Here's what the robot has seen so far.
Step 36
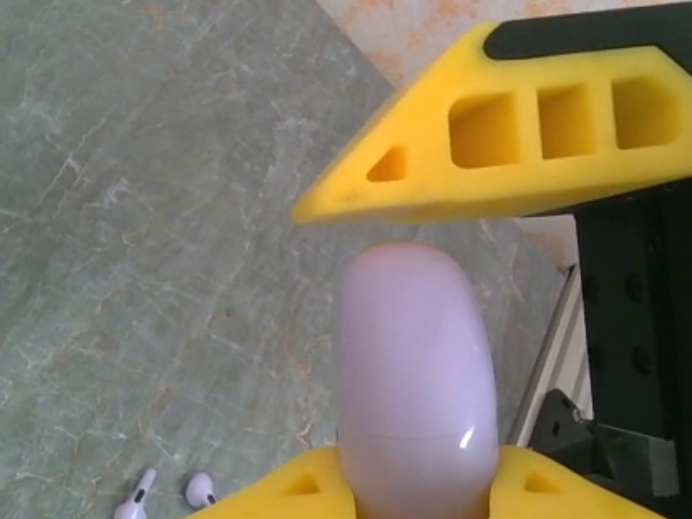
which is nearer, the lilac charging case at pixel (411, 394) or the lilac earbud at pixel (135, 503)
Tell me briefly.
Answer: The lilac charging case, I think.
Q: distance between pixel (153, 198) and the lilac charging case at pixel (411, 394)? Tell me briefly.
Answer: roughly 390 mm
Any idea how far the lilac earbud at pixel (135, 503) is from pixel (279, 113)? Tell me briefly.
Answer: That's roughly 332 mm.
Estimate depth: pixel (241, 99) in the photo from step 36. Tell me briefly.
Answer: Maybe 535 mm.
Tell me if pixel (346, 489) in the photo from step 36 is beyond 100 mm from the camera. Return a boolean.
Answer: false
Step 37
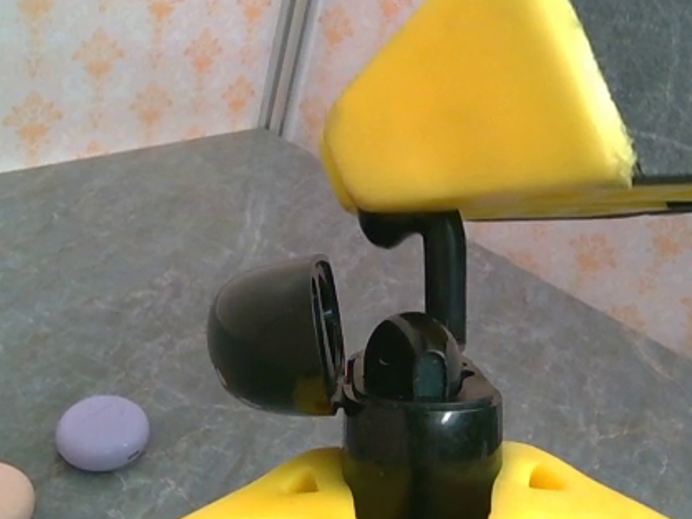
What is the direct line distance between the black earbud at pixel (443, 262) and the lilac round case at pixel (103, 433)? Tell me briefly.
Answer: Around 341 mm.
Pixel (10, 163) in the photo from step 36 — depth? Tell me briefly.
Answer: The camera is 392 mm from pixel (10, 163) in the photo from step 36.
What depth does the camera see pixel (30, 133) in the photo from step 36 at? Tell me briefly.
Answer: Around 409 mm.
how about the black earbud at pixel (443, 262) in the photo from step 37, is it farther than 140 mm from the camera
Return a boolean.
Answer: false
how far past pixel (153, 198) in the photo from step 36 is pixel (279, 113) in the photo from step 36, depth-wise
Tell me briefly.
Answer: Estimated 116 mm.
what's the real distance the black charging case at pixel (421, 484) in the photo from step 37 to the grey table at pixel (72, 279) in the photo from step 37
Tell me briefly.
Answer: Roughly 509 mm in a straight line.
